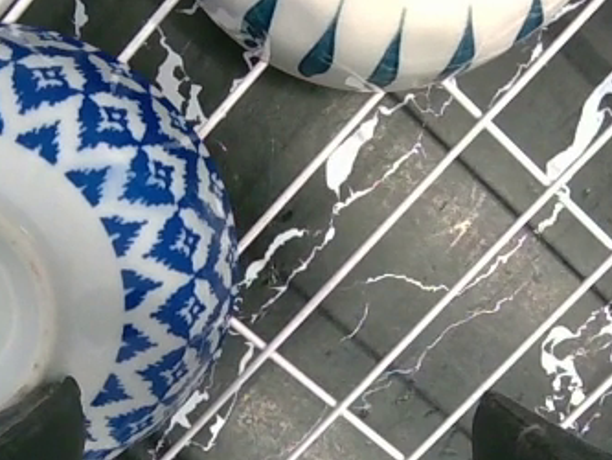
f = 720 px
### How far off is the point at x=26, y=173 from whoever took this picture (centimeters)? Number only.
13.7

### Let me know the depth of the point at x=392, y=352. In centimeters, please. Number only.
24.7

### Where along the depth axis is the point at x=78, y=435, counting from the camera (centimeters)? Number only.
13.9

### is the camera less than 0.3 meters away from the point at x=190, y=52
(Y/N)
Y.

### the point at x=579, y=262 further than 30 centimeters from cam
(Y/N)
N.

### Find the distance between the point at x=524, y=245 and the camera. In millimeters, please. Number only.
246

